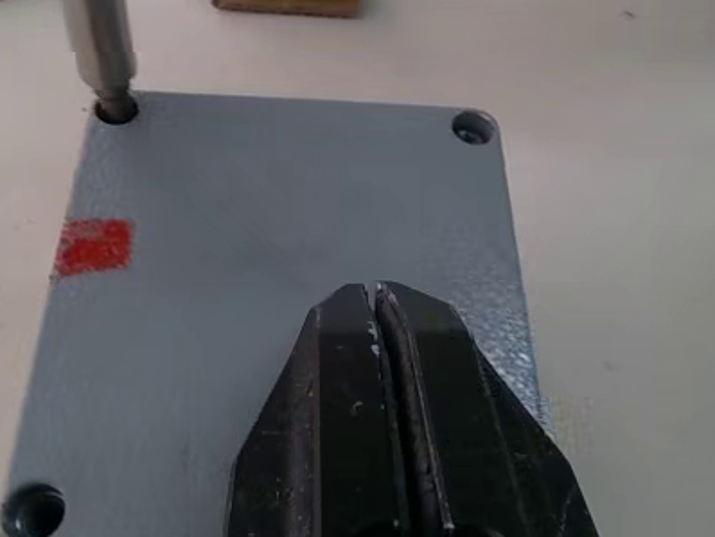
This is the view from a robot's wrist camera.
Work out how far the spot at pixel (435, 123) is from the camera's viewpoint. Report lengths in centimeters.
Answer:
12.5 cm
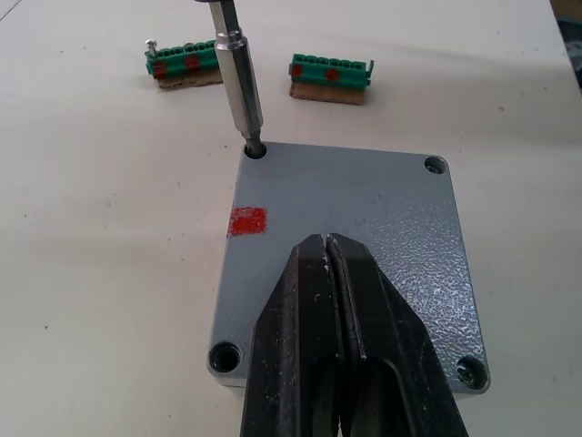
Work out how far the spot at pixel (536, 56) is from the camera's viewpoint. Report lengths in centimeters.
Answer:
25.6 cm
